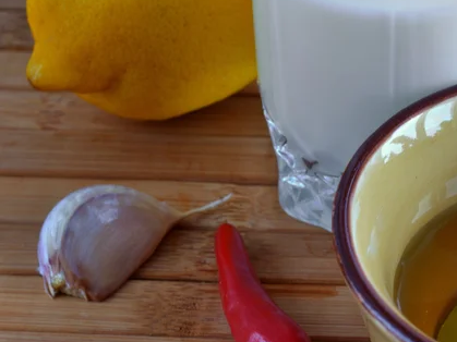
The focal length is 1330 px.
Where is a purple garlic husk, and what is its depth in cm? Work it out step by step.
Position in the image: (103, 240)
Opposite edges: (39, 272), (229, 196)
Apparent size = sqrt((229 - 39)^2 + (272 - 196)^2) = 205 px
True size ≈ 4.4 cm
Depth = focal length * true size / apparent size = 1330 * 4.4 / 205 = 28.5 cm
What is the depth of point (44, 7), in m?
0.30
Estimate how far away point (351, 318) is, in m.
0.28
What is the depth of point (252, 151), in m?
0.32
